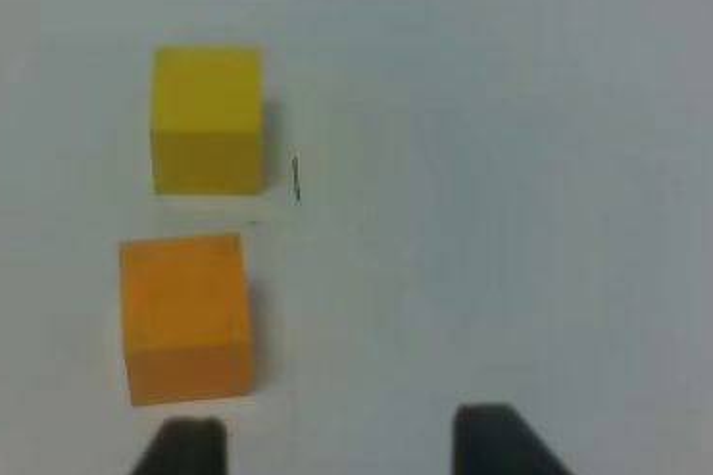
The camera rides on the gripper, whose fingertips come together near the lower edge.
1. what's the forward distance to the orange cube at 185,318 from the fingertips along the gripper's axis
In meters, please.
0.216 m
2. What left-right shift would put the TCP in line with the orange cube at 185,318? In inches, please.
left by 1.1 in
